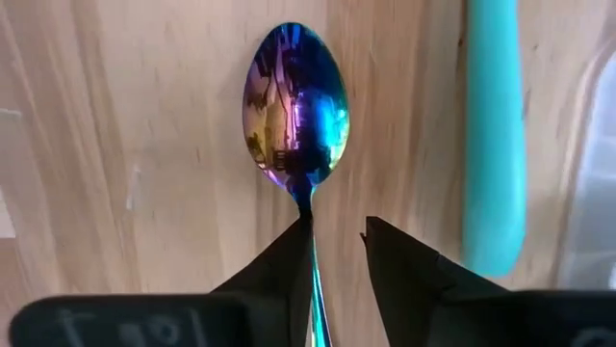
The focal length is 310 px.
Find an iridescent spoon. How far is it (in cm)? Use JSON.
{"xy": [295, 106], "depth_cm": 9.9}
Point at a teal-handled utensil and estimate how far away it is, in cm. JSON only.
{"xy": [493, 135], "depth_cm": 10.4}
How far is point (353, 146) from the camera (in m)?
0.117
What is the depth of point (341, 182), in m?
0.120
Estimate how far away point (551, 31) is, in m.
0.104
